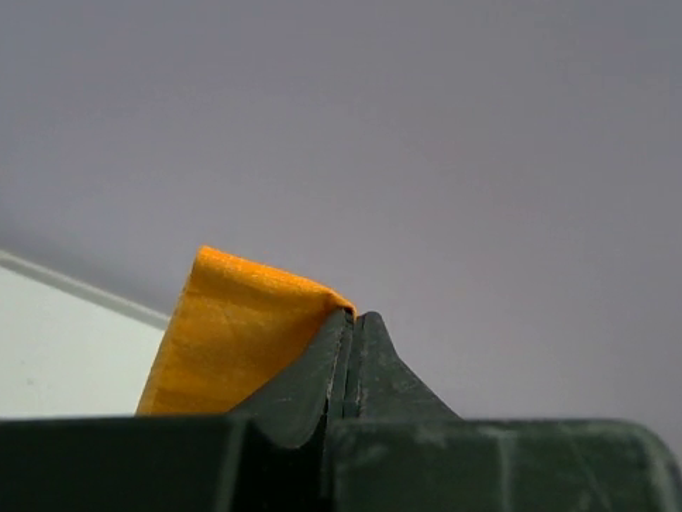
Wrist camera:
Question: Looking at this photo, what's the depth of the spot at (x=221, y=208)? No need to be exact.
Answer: Depth: 65 cm.

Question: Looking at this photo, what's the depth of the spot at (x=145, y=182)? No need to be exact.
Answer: Depth: 64 cm.

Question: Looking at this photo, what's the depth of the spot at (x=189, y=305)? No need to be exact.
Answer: Depth: 15 cm.

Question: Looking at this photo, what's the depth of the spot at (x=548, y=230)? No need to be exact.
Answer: Depth: 62 cm.

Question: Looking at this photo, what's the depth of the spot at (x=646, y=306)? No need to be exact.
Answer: Depth: 66 cm.

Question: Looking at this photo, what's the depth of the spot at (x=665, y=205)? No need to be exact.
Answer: Depth: 59 cm.

